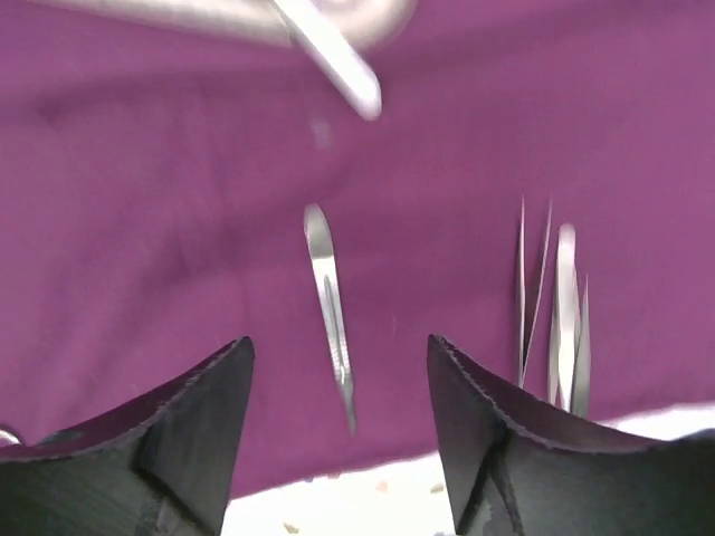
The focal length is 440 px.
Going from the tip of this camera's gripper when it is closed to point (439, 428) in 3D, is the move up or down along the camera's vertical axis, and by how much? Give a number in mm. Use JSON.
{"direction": "down", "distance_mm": 23}

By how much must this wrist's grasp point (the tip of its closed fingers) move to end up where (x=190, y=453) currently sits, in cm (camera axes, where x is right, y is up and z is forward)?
(-2.9, -1.4, -5.6)

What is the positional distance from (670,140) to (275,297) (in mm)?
225

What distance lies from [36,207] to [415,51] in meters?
0.185

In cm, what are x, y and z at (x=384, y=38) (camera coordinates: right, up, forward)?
(0.9, 10.2, 18.9)

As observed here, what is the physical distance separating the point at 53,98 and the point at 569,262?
0.262 meters

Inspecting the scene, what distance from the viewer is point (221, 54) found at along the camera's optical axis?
181 mm

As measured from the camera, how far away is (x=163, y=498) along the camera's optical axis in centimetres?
7.9

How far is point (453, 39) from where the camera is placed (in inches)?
7.71

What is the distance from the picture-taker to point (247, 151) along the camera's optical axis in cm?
19.9

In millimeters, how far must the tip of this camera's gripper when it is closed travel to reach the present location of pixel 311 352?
97

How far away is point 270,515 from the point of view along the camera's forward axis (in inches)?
11.05

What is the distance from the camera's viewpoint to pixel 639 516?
0.045m

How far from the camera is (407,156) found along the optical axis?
0.211m

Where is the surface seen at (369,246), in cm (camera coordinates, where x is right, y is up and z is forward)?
(0.2, 1.3, 22.5)

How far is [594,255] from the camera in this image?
0.245 m

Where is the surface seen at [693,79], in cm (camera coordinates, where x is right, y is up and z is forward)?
(16.7, 9.7, 21.9)

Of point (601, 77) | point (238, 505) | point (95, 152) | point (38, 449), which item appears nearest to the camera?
point (38, 449)

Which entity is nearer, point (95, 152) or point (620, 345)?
point (95, 152)

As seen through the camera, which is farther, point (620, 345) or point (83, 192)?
point (620, 345)

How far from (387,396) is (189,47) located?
204mm

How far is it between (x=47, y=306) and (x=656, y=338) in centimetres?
34.5

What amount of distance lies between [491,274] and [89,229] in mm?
202

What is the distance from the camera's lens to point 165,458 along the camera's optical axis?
80 mm

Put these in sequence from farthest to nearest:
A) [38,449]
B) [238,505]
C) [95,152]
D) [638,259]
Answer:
[238,505]
[638,259]
[95,152]
[38,449]

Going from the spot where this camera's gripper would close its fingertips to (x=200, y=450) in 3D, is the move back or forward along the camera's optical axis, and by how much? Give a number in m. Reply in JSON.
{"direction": "back", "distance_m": 0.051}

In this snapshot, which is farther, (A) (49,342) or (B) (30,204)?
(A) (49,342)
